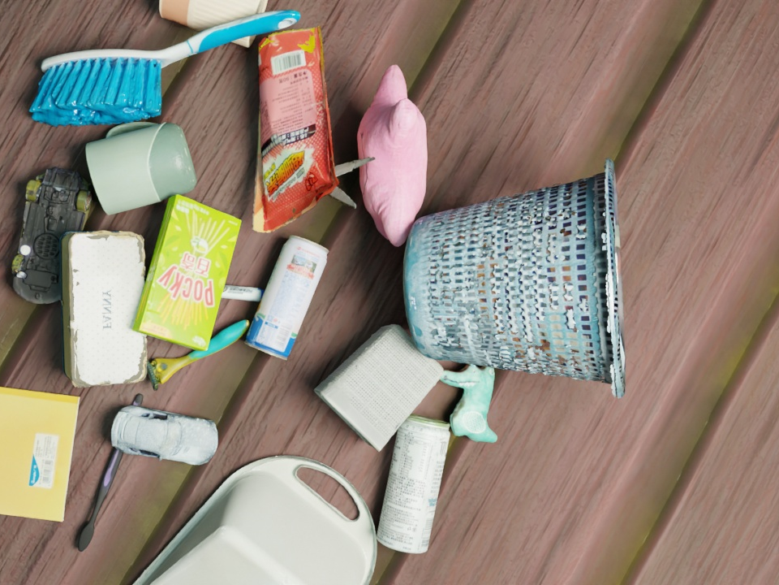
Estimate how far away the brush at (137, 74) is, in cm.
82.3
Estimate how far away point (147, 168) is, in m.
0.80
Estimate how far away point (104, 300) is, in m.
0.79
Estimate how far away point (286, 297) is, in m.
0.82
